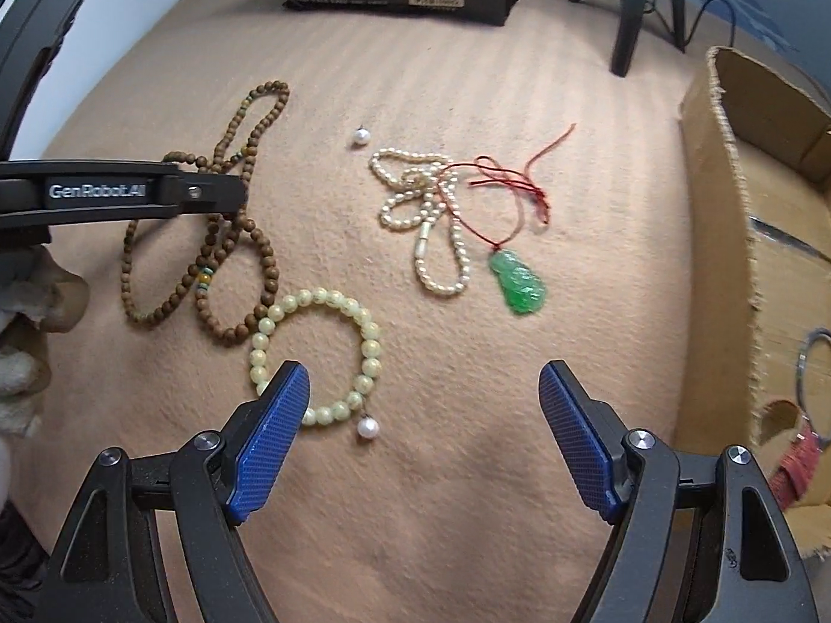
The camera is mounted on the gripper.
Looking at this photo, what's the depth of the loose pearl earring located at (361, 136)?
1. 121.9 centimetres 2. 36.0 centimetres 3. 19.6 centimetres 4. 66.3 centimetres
3.

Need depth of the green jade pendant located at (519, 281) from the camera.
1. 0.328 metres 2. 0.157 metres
2.

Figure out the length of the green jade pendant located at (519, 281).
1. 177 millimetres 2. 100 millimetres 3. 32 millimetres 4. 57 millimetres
3.

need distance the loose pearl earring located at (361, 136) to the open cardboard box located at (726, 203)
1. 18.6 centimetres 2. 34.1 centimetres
1.

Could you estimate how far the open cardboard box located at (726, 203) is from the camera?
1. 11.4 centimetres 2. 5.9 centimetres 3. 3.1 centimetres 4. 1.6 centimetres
1.

